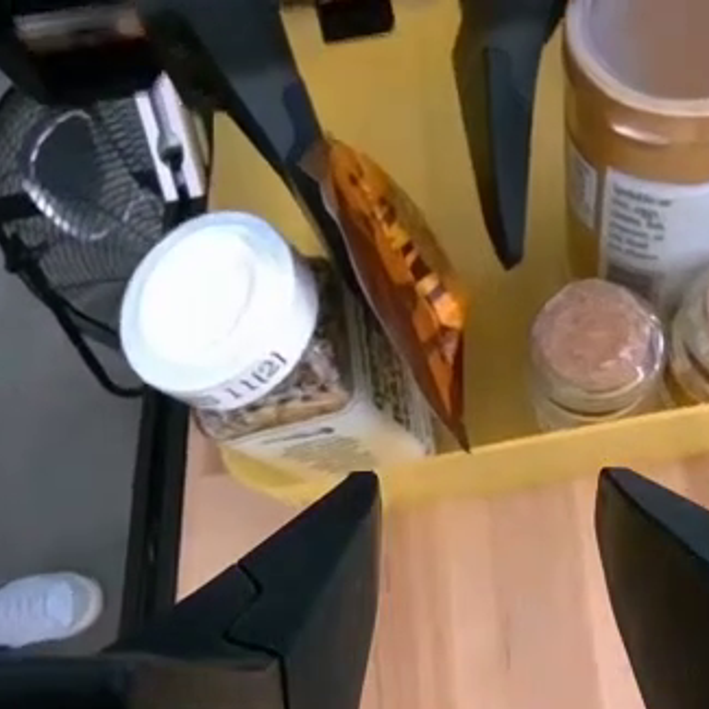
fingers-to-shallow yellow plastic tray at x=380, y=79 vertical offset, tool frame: 7 centimetres up.
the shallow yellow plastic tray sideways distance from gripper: 3 centimetres left.
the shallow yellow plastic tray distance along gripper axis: 25 centimetres.
